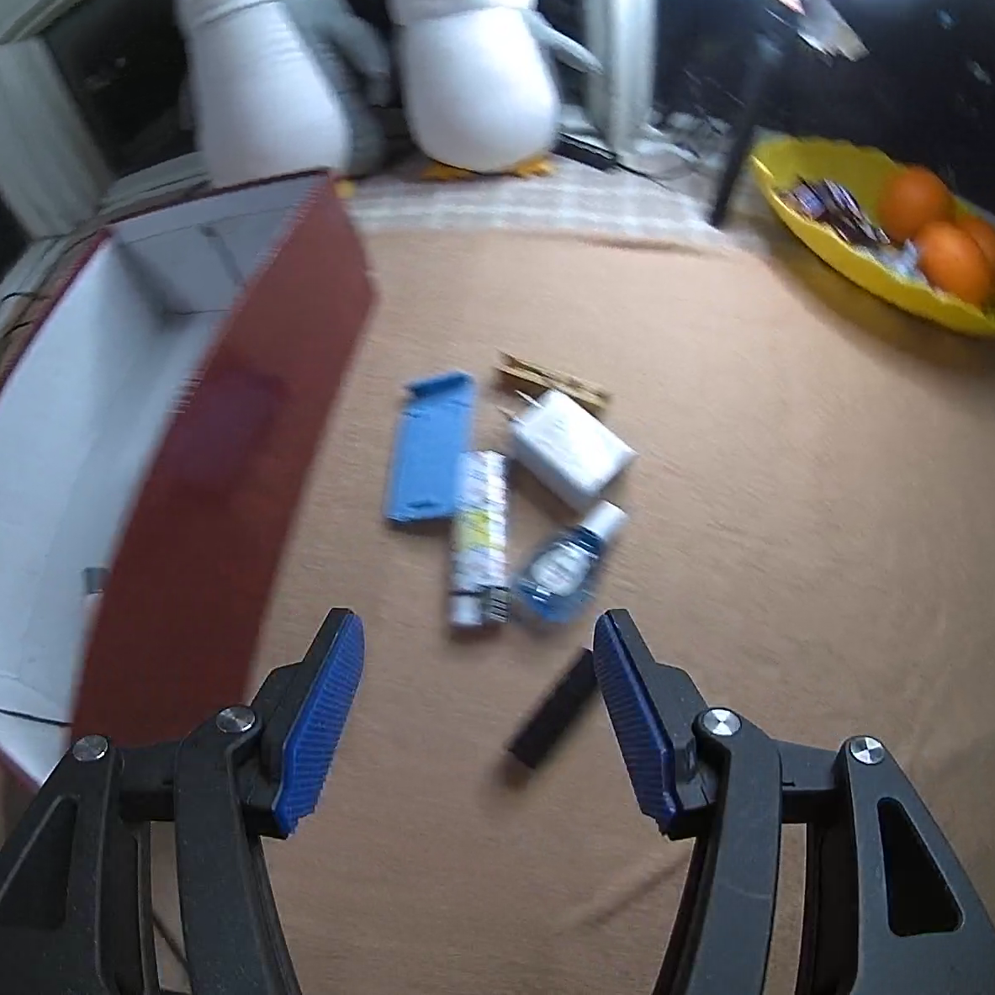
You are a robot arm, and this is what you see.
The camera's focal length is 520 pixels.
### need width of the white charger
Roughly 5 centimeters.

### what depth is the blue holder at
Roughly 25 centimeters.

### Can you tell whether the white tube is broader than 0.99 centimeters?
Yes.

### I'd like the distance from the camera to the white charger.
Roughly 22 centimeters.

### which one closer to camera, the wooden clip or the box?
The box.

### Who's closer to the camera, the white tube or the black stick?
The black stick.

